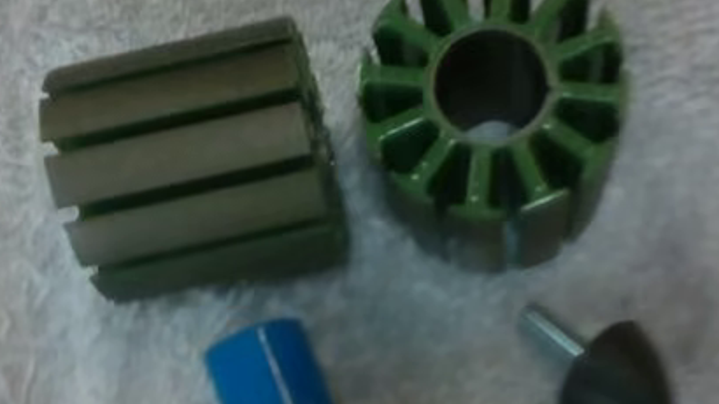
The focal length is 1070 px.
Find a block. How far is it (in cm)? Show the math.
Pixel: (192, 157)
Opposite edges: (163, 45), (215, 283)
Apparent size = √((215 - 163)² + (283 - 45)²) = 244 px
Real size ≈ 3.9 cm
Distance from the camera = focal length × real size / apparent size = 1070 × 3.9 / 244 = 17.1 cm
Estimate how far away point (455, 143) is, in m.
0.156
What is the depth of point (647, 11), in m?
0.198
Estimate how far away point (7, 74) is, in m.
0.205
